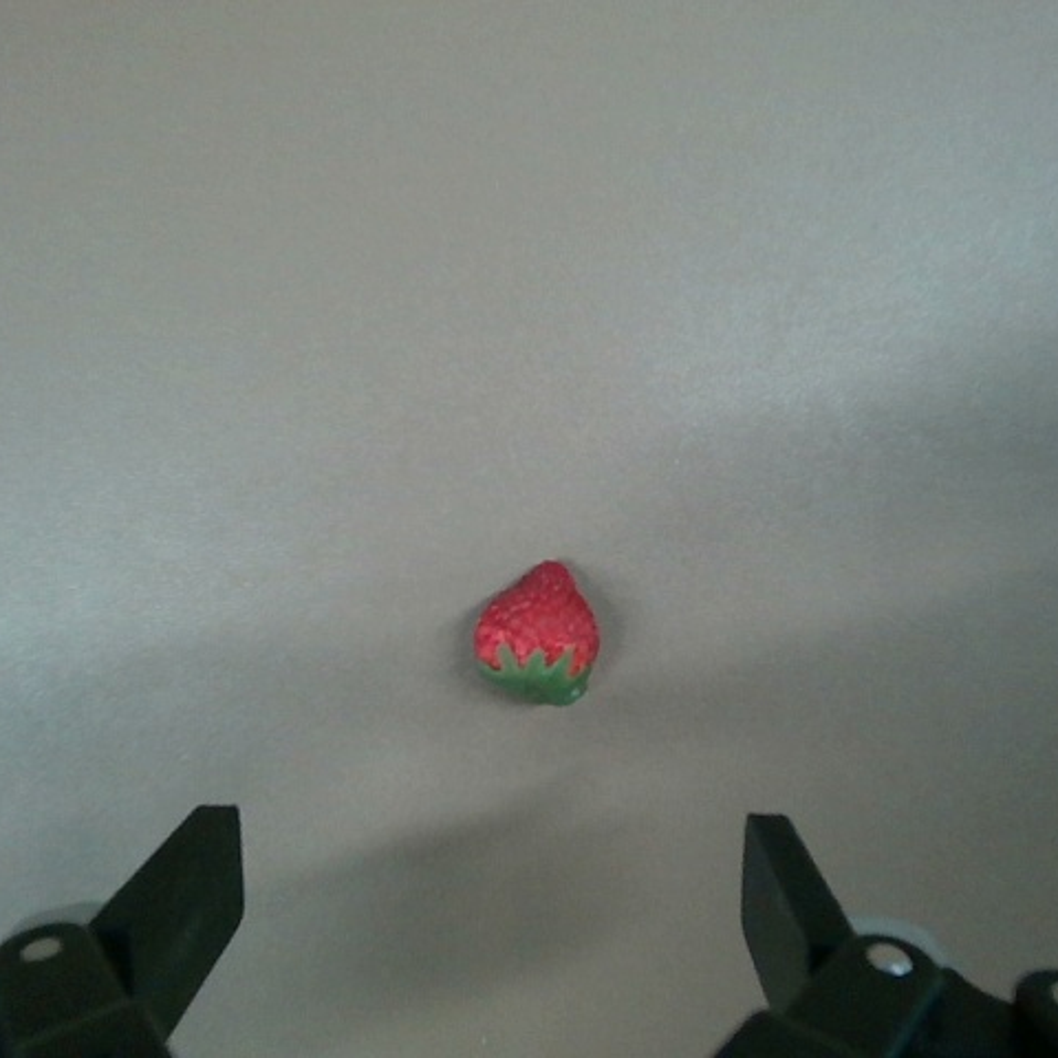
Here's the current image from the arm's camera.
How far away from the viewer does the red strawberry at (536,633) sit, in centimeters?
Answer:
20.6 cm
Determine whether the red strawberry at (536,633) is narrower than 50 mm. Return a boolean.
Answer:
True
